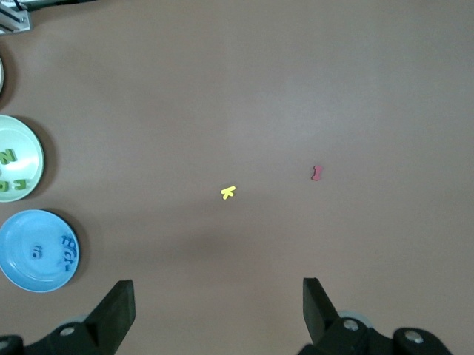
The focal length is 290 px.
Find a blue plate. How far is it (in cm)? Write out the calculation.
Location: (38, 243)
Edges: (39, 210), (39, 291)
Size in pixels = 291 - 210 = 81 px
Physical size: about 19.4 cm
Depth = focal length * physical size / size in pixels = 290 * 19.4 / 81 = 69.5 cm
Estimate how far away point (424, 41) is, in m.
0.595
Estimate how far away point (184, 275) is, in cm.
67.1
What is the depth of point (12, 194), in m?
0.657
